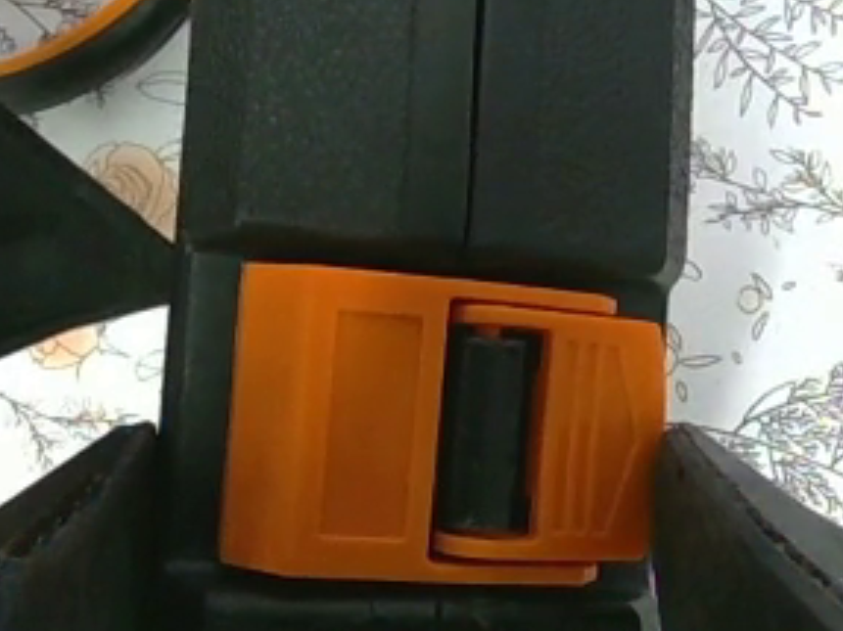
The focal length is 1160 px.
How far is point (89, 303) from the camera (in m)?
0.23
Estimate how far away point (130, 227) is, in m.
0.23
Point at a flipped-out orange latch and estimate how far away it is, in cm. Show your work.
Location: (342, 350)
Edges: (229, 415), (657, 450)
Apparent span = √((657 - 229)² + (450 - 415)²) = 429 px
Real span ≈ 5.1 cm
Depth = focal length × real span / apparent span = 1160 × 5.1 / 429 = 13.8 cm
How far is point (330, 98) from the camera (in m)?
0.13
